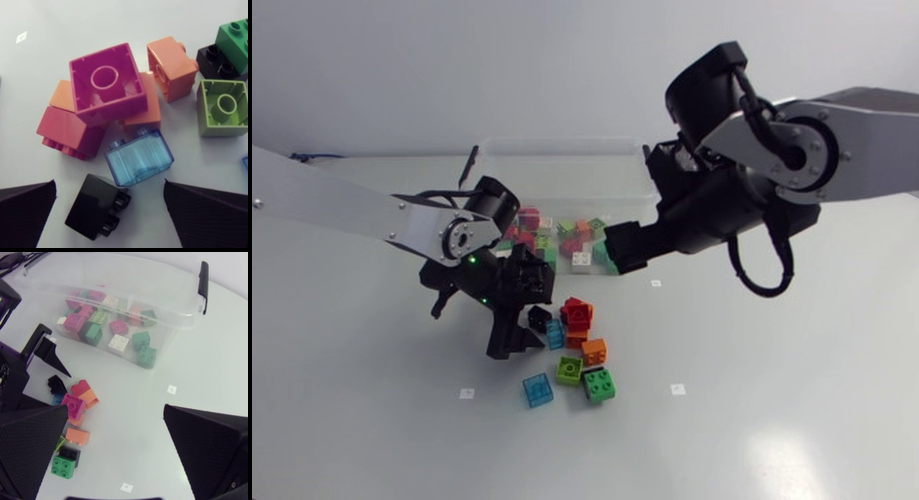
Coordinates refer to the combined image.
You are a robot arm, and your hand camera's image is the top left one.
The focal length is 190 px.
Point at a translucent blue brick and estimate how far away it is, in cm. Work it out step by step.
Pixel: (138, 158)
Opposite edges: (110, 171), (166, 143)
Size in pixels = sqrt((166 - 110)**2 + (171 - 143)**2) = 63 px
Real size ~ 3.2 cm
Depth = focal length * real size / size in pixels = 190 * 3.2 / 63 = 9.7 cm
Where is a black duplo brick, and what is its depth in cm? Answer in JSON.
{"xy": [99, 206], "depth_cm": 9.1}
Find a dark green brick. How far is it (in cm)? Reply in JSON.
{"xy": [245, 44], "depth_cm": 8.3}
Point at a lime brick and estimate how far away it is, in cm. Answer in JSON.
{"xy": [224, 107], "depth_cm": 10.6}
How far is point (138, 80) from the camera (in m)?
0.08
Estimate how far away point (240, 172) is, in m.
0.10
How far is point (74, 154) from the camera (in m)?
0.11
